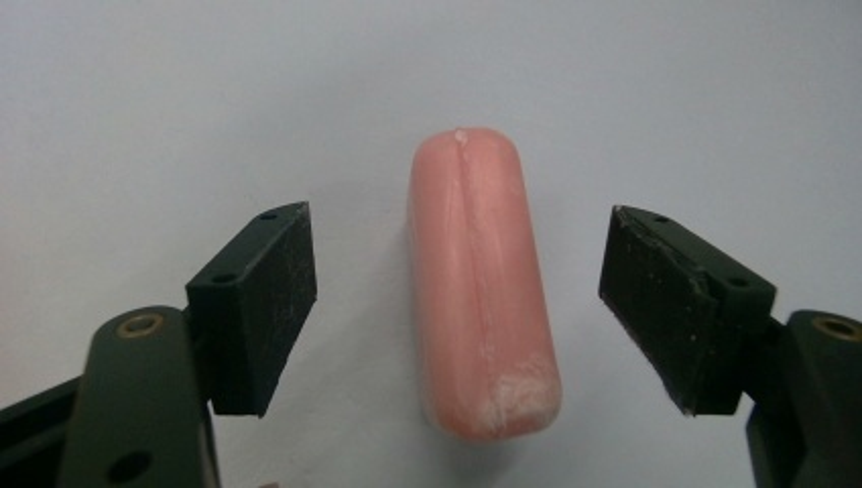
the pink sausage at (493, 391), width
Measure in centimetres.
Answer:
3.0 cm
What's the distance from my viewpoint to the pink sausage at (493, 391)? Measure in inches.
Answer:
3.7 in
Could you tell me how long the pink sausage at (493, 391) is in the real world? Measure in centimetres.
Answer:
7.5 cm
